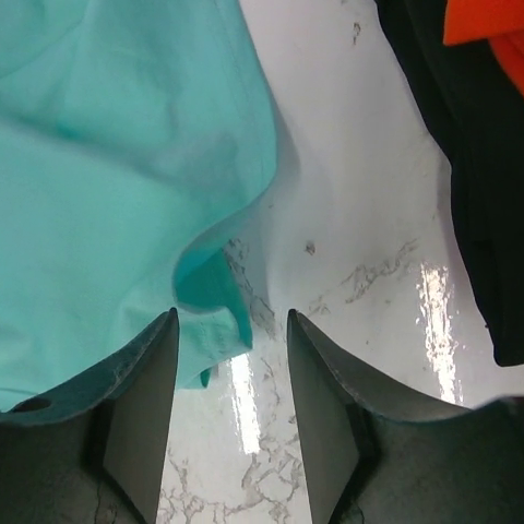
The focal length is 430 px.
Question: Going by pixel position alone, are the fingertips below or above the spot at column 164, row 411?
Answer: above

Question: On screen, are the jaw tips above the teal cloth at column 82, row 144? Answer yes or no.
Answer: no

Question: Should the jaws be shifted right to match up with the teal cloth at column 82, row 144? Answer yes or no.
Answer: no

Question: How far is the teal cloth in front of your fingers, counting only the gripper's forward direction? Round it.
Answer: 4 inches

